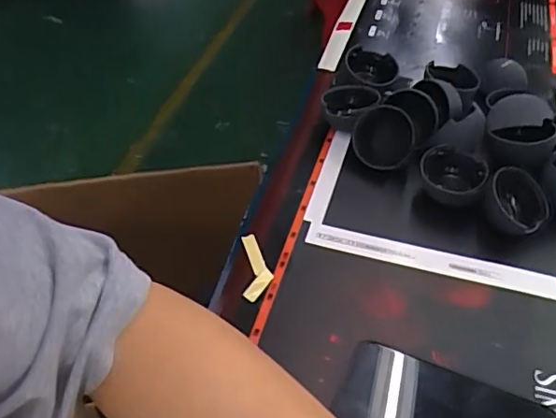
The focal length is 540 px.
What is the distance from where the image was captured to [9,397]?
12.24 inches

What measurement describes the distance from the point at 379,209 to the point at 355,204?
0.024 meters

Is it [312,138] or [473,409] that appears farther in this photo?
[312,138]

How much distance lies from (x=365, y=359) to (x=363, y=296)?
5.6cm

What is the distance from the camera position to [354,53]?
0.600 meters

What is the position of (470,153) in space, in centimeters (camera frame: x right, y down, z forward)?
(18.9, -5.4, 50.7)

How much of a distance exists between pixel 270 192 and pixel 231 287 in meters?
0.100

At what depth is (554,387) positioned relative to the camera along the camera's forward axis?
378mm

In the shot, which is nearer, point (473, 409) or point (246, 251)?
point (473, 409)

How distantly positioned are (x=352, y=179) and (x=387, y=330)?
16.7cm

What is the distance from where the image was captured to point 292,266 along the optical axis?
464 mm

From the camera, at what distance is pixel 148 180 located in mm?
1009

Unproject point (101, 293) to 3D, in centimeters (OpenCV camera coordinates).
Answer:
(-10.4, 5.0, 33.7)

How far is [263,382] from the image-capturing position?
32.8 centimetres

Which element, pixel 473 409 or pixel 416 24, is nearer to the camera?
pixel 473 409

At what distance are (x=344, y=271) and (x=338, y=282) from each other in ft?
0.044

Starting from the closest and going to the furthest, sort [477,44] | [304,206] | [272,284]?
[272,284], [304,206], [477,44]

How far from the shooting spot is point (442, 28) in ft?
2.245

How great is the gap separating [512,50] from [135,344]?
572 millimetres

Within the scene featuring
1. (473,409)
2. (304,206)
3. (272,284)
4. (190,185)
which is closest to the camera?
(473,409)

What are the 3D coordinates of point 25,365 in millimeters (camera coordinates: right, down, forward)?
(-136, 85, 312)

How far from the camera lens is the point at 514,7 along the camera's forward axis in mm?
742

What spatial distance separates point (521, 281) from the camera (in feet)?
1.433
